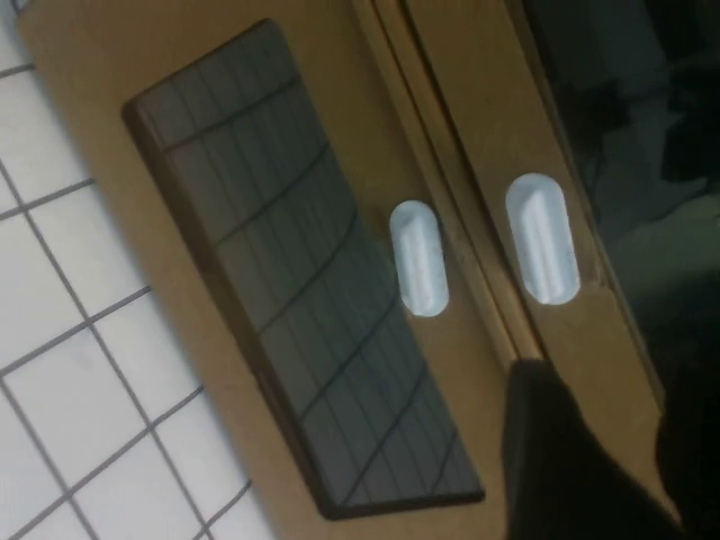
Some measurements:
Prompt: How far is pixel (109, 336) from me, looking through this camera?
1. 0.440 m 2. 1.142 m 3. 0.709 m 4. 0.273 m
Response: 4.

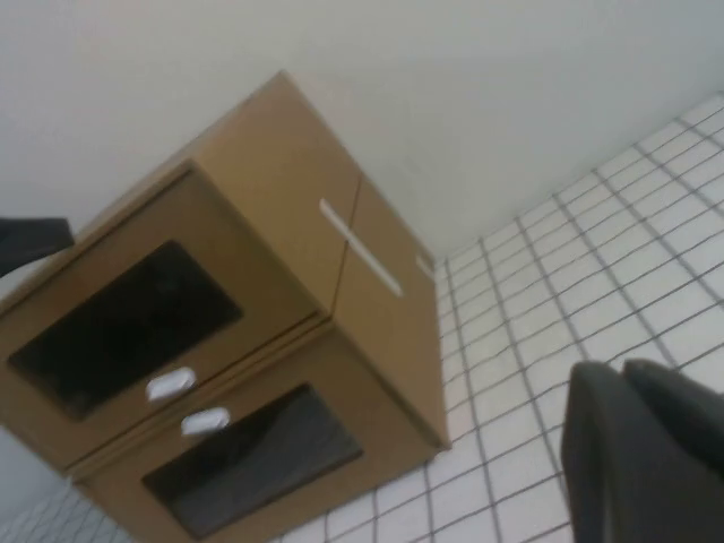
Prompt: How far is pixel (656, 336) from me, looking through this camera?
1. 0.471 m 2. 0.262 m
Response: 1.

